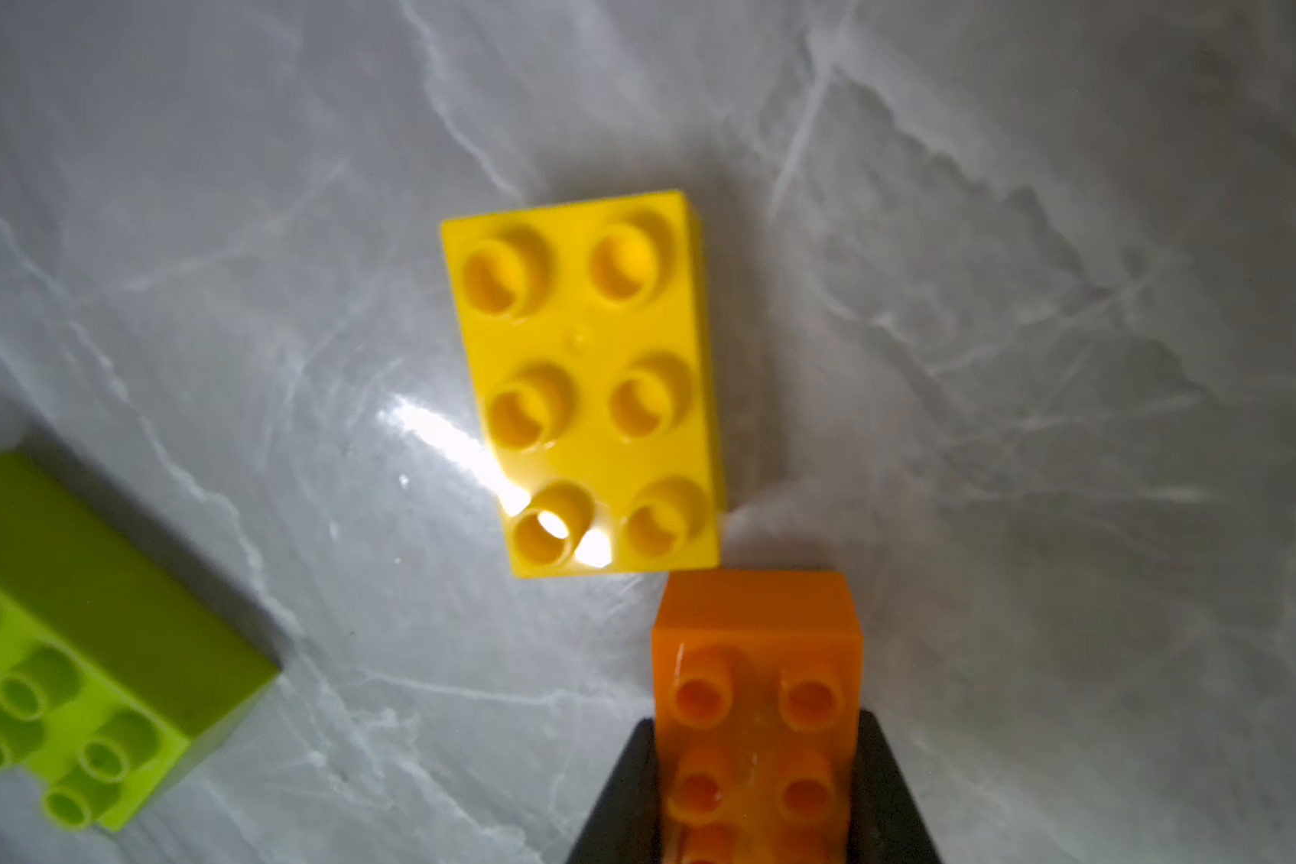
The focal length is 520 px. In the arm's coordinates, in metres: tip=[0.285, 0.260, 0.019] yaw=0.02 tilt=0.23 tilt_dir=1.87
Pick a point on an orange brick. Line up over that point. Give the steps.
Orange brick: at (757, 635)
Spot straight below the gripper: (728, 750)
Error right in the image ≈ 0.006 m
Error up in the image ≈ 0.030 m
Image right, in the arm's axes = (cos(yaw), sin(yaw)) = (cos(0.02), sin(0.02)) = (1.000, 0.020)
Image up, in the arm's axes = (-sin(yaw), cos(yaw)) = (-0.020, 1.000)
Move = error right × image right + error up × image up = 0.006 × (1.000, 0.020) + 0.030 × (-0.020, 1.000) = (0.005, 0.030) m
Goal = tip + move = (0.285, 0.260) + (0.005, 0.030) = (0.290, 0.290) m
Length of the move = √(0.005² + 0.030²) = 0.030 m
Lined up to begin with (within 0.02 m)? 0.030 ≥ 0.02, so no
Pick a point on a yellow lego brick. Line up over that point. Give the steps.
Yellow lego brick: at (579, 281)
Spot straight below the gripper: (728, 750)
Error right in the image ≈ -0.018 m
Error up in the image ≈ 0.077 m
Image right, in the arm's axes = (cos(yaw), sin(yaw)) = (cos(0.02), sin(0.02)) = (1.000, 0.020)
Image up, in the arm's axes = (-sin(yaw), cos(yaw)) = (-0.020, 1.000)
Move = error right × image right + error up × image up = -0.018 × (1.000, 0.020) + 0.077 × (-0.020, 1.000) = (-0.020, 0.077) m
Goal = tip + move = (0.285, 0.260) + (-0.020, 0.077) = (0.265, 0.337) m
Length of the move = √((-0.020)² + 0.077²) = 0.080 m
Lined up to begin with (within 0.02 m)? 0.080 ≥ 0.02, so no
